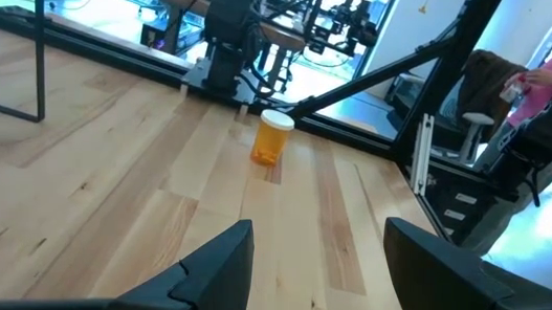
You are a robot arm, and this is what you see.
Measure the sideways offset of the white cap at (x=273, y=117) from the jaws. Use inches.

Best guess: 1.1 inches to the left.

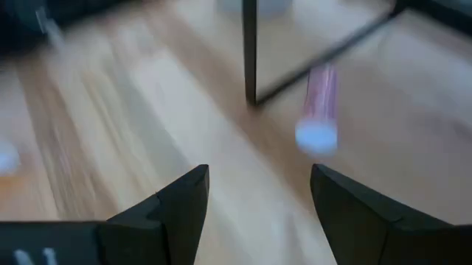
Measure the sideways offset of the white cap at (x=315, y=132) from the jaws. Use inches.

Best guess: 1.8 inches to the right.

